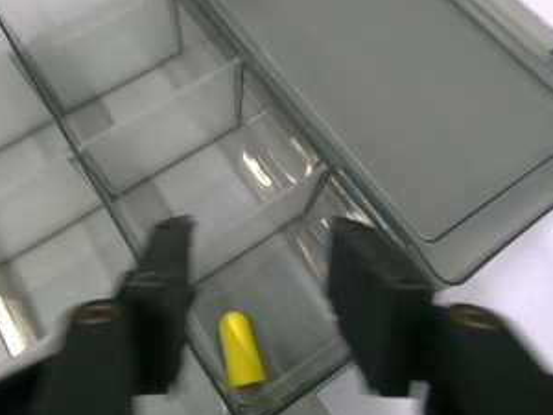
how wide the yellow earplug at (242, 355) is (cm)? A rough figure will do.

Just about 1 centimeter.

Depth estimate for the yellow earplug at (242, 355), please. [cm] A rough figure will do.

It's roughly 13 centimeters from the lens.

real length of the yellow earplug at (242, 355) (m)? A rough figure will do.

About 0.02 meters.

